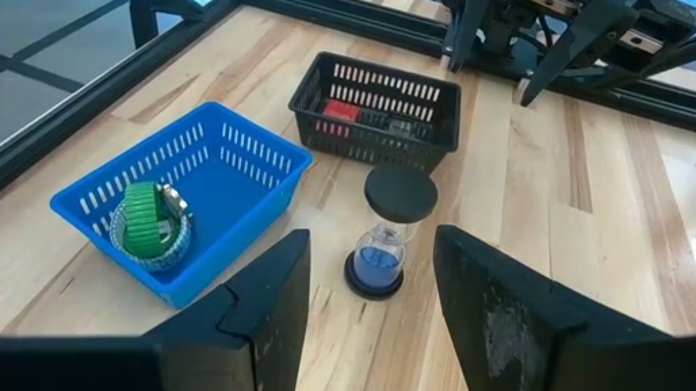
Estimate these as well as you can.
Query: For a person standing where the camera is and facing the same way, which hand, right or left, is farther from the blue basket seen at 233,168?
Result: right
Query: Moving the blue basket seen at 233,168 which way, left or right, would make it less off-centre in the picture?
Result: right
